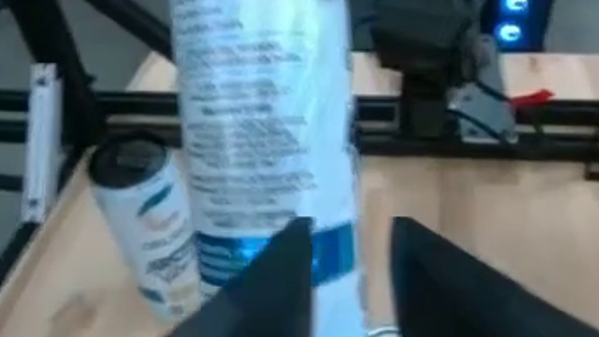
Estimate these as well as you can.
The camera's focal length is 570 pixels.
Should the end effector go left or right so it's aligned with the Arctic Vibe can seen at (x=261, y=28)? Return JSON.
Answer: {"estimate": "left"}
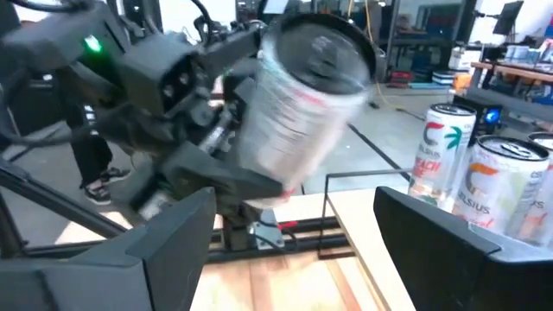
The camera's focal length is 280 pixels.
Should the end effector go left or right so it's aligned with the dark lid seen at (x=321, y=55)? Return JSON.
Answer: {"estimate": "right"}
